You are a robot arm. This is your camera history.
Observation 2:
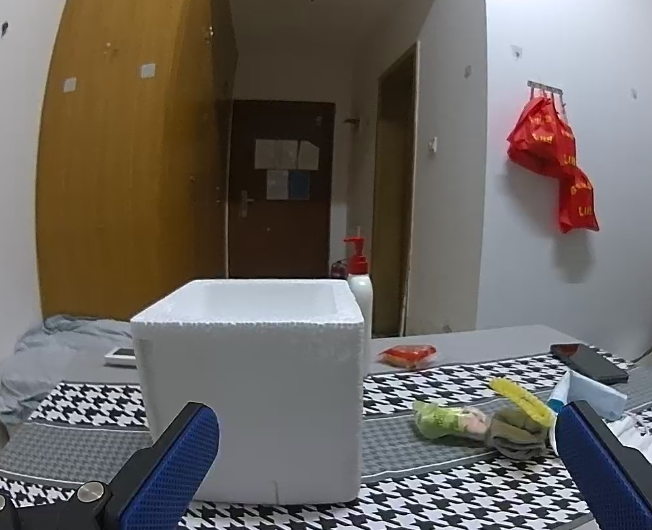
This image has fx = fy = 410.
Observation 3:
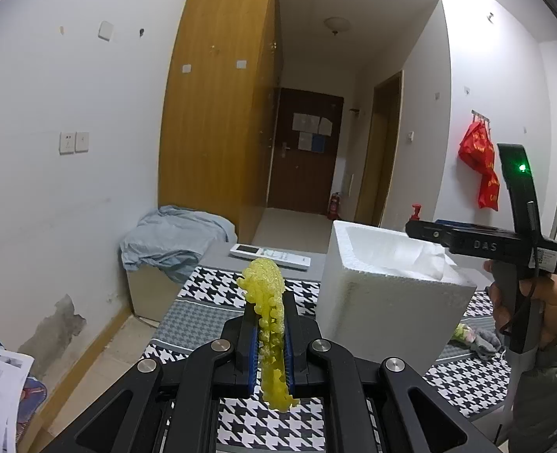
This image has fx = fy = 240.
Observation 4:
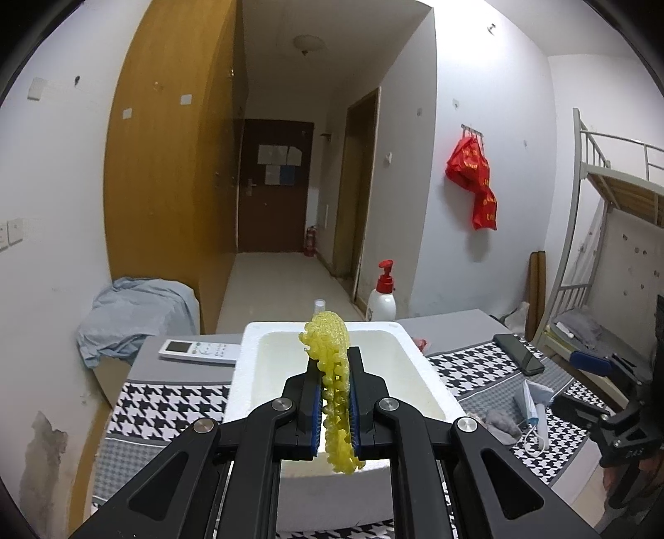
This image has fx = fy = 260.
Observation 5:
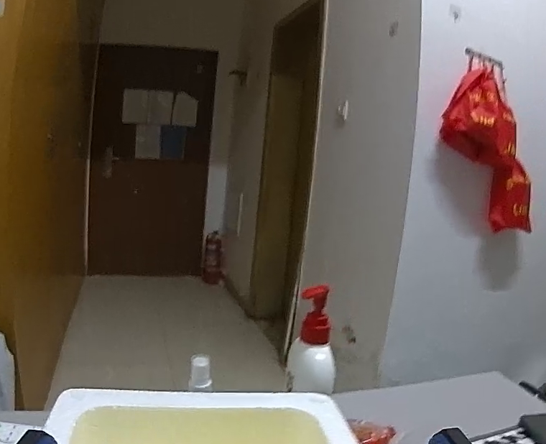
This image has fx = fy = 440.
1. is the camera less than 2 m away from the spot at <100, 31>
no
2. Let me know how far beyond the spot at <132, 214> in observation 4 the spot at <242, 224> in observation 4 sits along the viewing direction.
Around 2.58 m deeper.
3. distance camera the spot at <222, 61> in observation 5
Looks like 3.82 m.
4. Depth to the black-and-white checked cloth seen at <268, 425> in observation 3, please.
0.19 m.
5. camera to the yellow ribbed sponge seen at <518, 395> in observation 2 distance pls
The depth is 0.33 m.
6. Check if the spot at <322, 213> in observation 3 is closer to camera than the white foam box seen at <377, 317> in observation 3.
no
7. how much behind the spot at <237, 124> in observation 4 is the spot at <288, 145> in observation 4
The spot at <288, 145> in observation 4 is farther by 0.85 m.
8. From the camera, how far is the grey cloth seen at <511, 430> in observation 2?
Roughly 0.35 m from the viewpoint.
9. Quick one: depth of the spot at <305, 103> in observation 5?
I'd estimate 2.48 m.
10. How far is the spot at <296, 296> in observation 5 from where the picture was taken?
It's roughly 2.33 m from the lens.
